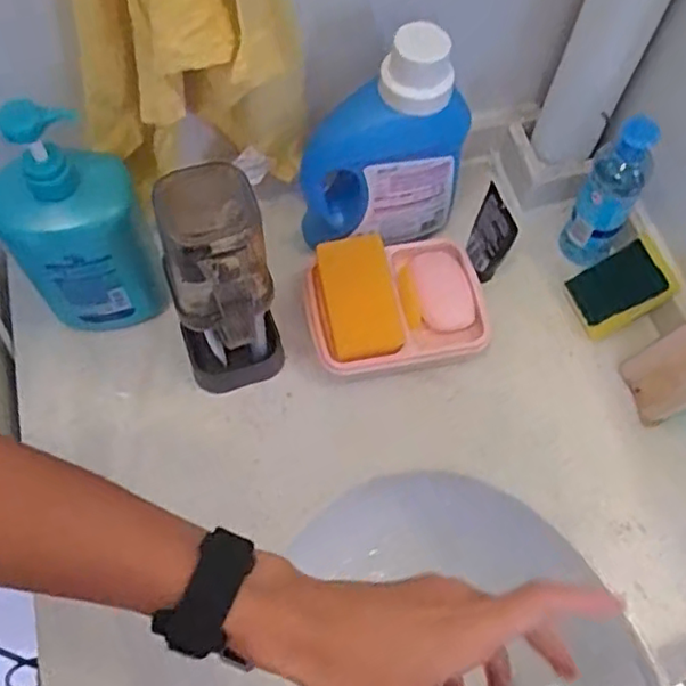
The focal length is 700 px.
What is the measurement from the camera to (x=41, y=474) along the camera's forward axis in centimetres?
30.8

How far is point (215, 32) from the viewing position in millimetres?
429

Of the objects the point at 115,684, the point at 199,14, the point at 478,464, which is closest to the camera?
the point at 199,14

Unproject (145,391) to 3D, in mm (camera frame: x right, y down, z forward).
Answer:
(-176, 43, 625)

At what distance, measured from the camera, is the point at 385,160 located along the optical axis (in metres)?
0.581

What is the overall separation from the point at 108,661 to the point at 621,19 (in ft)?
2.097

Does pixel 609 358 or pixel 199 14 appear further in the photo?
pixel 609 358

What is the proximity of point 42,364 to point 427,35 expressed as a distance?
437mm

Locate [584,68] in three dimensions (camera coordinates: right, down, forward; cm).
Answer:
(20.4, -23.2, 59.6)

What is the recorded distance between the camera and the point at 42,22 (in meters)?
0.514

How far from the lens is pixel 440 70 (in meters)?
0.507

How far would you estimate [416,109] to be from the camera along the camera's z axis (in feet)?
1.753

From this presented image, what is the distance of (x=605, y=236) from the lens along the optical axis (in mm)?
651

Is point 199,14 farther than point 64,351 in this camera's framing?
No

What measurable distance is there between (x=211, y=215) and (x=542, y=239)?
36.0 cm

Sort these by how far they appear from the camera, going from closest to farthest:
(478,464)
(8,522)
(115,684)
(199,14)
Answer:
(8,522)
(199,14)
(115,684)
(478,464)

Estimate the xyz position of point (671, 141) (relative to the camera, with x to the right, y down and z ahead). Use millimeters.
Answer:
(274, -168, 585)

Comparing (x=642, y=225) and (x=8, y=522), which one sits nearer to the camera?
(x=8, y=522)

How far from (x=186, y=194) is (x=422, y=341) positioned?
25.8cm

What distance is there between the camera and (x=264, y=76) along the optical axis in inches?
18.85

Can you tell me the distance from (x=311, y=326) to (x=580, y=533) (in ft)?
0.930

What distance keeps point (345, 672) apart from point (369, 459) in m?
0.288

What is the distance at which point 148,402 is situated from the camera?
620 mm
